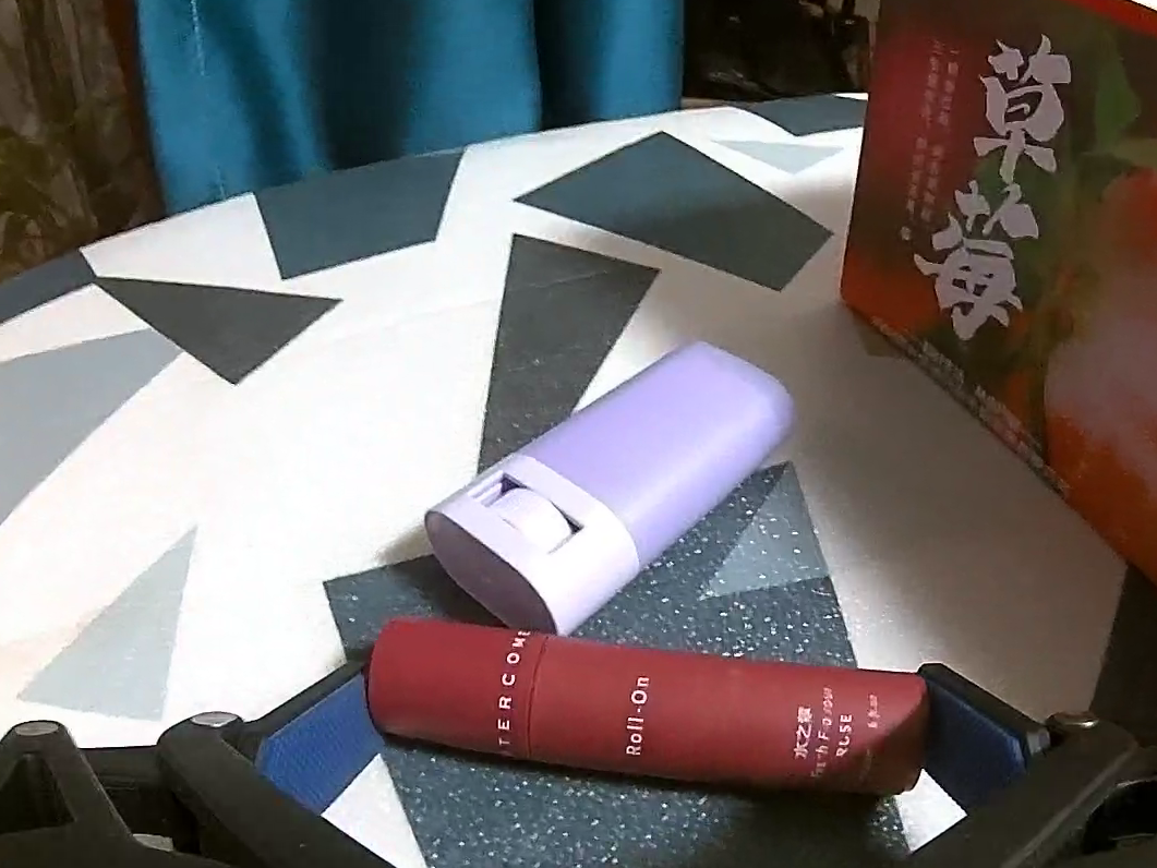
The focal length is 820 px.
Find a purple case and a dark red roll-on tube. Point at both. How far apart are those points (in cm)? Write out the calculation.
Purple case: pixel (557, 526), depth ≈ 15.9 cm
Dark red roll-on tube: pixel (515, 694), depth ≈ 12.7 cm
Difference in the image plane ≈ 2.6 cm
Depth difference = 15.9 - 12.7 = 3.2 cm
Distance = √(difference in the image plane² + depth difference²) = √(2.6² + 3.2²) = 4.1 cm
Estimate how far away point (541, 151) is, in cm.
36.1
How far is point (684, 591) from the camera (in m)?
0.17
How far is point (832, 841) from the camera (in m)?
0.13
